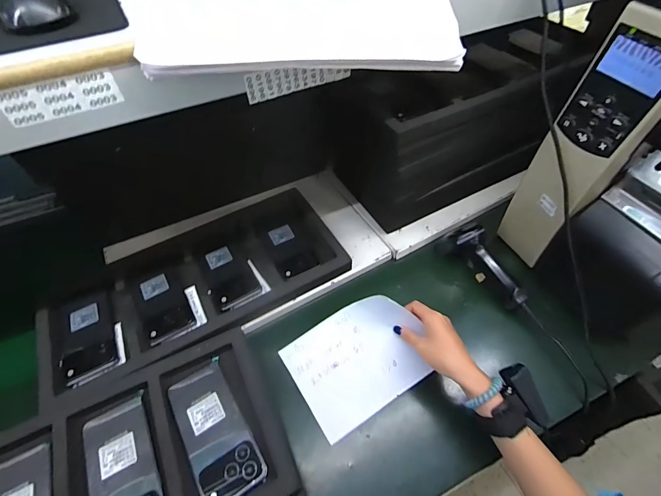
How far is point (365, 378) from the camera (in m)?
0.49
